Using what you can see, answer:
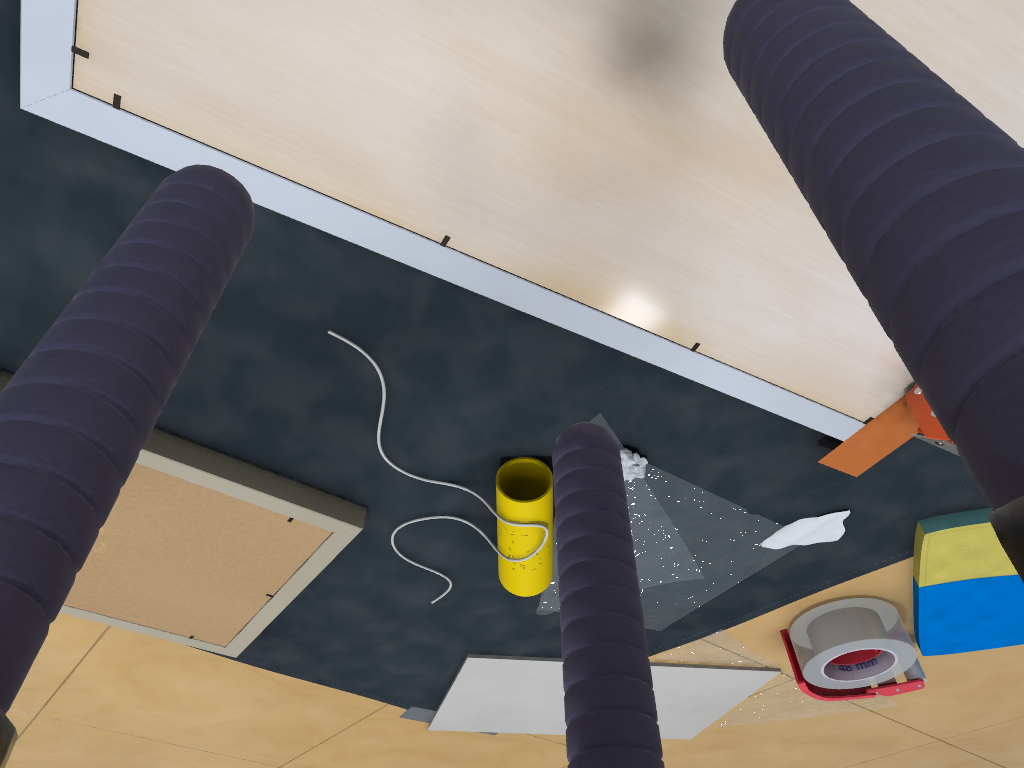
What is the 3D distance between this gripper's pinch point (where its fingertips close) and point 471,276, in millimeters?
297

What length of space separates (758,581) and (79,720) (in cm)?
99.8

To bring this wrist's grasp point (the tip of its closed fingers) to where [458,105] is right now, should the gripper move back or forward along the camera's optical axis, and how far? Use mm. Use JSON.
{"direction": "forward", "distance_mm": 218}

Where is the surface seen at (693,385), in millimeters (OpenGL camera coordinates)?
(141, -1, -530)

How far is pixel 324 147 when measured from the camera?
1.221 feet

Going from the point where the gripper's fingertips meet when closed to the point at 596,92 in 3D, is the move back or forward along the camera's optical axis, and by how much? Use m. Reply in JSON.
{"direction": "forward", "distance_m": 0.214}

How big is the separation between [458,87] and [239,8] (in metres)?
0.11

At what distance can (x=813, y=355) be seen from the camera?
480mm

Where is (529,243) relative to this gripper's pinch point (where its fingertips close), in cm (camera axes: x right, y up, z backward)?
(1.0, 5.8, -27.7)

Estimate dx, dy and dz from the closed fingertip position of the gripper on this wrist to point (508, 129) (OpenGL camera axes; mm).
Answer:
(-3, 109, -227)

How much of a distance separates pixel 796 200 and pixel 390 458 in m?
0.38

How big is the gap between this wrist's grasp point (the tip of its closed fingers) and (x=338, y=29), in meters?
0.26

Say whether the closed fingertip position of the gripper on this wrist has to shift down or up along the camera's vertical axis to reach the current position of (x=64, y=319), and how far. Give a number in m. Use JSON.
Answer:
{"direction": "down", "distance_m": 0.019}

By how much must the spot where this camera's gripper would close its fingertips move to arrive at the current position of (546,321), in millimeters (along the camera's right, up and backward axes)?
(23, 17, -347)

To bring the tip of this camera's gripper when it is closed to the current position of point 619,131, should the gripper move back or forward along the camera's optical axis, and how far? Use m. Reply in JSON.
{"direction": "forward", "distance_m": 0.228}

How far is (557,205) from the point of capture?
397 mm

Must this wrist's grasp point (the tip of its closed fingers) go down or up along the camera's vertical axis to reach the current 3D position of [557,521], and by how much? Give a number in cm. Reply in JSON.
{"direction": "down", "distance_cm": 5.9}

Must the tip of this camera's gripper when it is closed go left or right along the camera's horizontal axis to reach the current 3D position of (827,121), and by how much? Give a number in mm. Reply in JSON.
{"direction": "right", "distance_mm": 32}

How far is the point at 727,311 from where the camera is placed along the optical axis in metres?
0.45

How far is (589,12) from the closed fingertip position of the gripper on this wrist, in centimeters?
24.2
